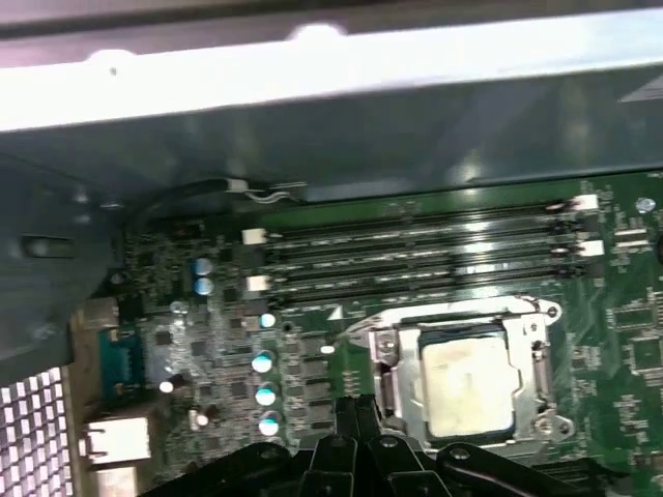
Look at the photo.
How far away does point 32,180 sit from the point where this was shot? Roughly 10.7cm from the viewpoint.
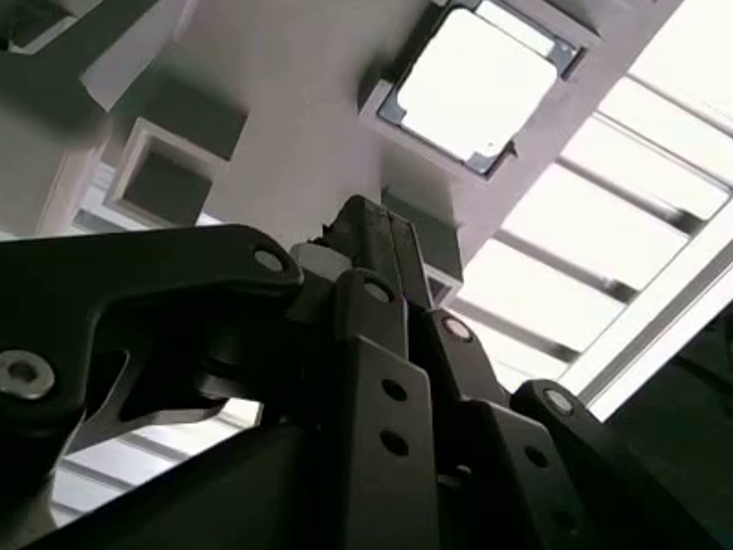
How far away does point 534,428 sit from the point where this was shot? Roughly 10.6cm from the viewpoint.
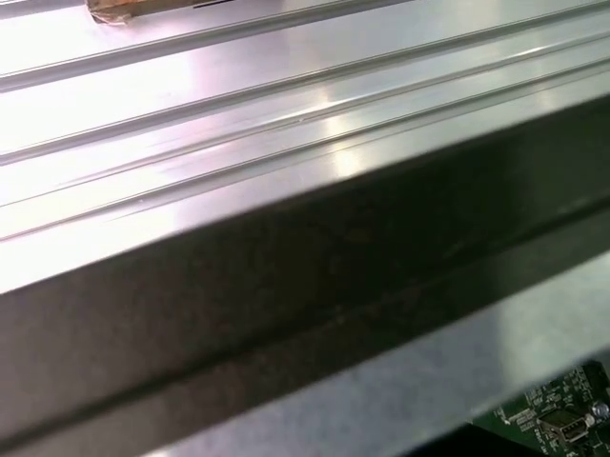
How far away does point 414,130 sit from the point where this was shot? Roughly 22.3cm from the viewpoint.
